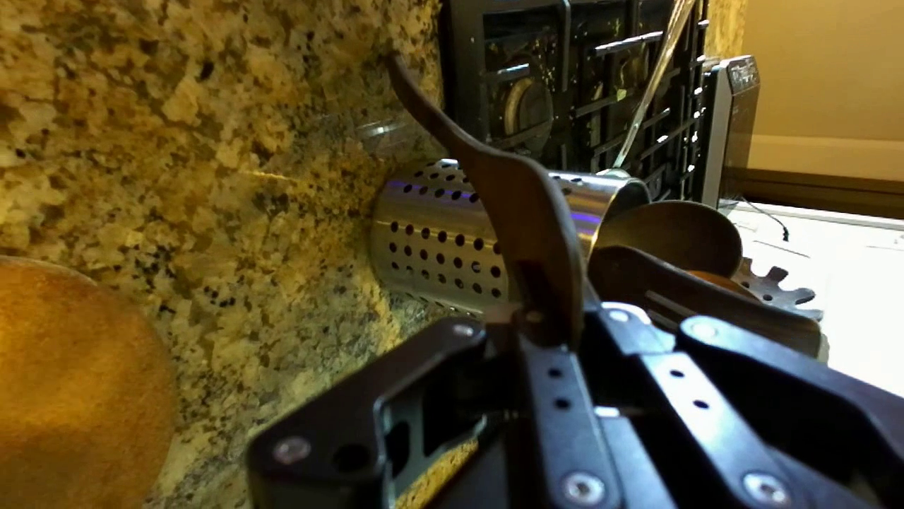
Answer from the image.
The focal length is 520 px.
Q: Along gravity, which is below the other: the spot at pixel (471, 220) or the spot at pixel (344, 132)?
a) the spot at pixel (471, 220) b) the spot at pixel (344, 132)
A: b)
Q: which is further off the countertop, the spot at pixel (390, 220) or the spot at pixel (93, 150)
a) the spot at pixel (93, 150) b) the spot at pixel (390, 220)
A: b)
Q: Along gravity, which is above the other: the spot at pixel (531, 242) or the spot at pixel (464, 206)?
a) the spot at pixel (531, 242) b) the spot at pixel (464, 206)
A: a)
